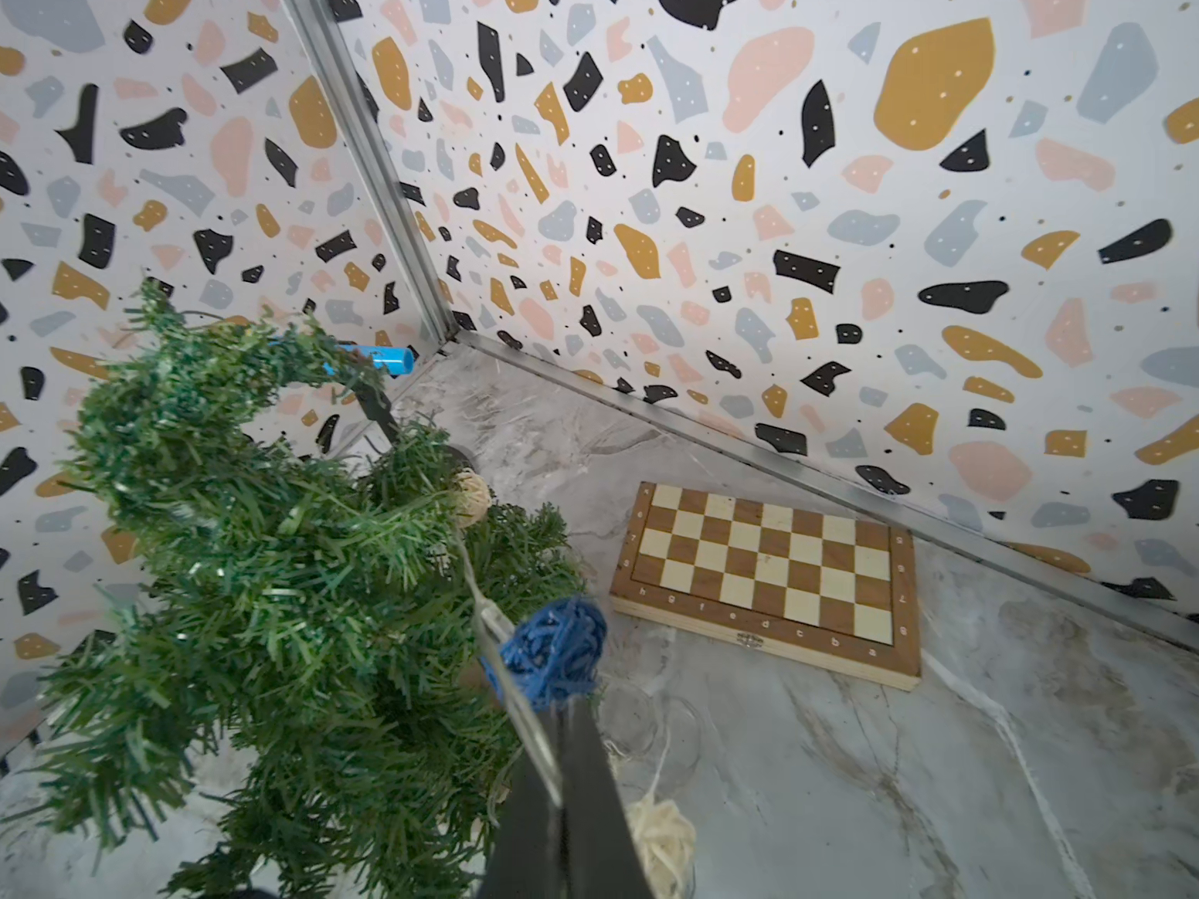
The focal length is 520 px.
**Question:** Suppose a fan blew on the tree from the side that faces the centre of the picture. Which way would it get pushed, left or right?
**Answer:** left

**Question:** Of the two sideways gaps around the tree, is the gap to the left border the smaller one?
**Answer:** yes

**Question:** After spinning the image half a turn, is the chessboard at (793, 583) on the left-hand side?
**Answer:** yes

